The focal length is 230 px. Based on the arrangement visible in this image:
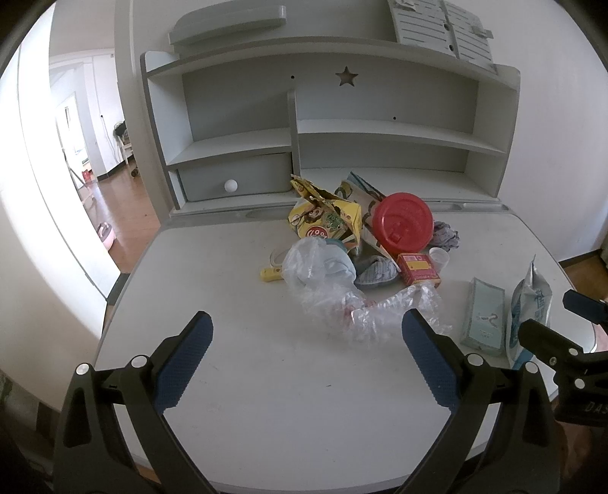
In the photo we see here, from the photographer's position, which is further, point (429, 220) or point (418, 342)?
point (429, 220)

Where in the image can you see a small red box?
(419, 268)

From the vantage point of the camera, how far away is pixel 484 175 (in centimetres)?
44.8

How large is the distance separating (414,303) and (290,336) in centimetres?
13.4

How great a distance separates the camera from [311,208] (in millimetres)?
328

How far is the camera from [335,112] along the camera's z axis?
1.471ft

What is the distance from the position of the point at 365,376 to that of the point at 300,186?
240 mm

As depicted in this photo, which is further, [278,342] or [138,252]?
[138,252]

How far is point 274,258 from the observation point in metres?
0.308

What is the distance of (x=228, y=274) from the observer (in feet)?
0.957

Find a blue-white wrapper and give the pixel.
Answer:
(529, 304)

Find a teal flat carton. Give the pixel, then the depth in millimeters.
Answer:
[482, 317], 200 millimeters

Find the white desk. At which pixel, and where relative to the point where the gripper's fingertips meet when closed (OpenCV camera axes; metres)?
[265, 399], offset (-0.034, 0.099, 0.041)

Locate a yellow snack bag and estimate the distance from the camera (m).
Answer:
(326, 217), 0.304 m

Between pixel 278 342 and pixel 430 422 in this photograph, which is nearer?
pixel 430 422

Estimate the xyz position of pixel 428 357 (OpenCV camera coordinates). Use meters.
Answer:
(0.050, 0.044, 0.077)

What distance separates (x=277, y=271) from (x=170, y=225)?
0.259 meters

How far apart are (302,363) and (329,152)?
0.459 m

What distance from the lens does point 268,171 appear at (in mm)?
409

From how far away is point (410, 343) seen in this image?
0.094m

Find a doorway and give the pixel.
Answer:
[94, 152]

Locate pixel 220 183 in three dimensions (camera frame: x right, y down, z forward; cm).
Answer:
(-16.2, -12.2, 42.0)

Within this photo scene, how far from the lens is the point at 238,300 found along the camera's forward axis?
0.259m
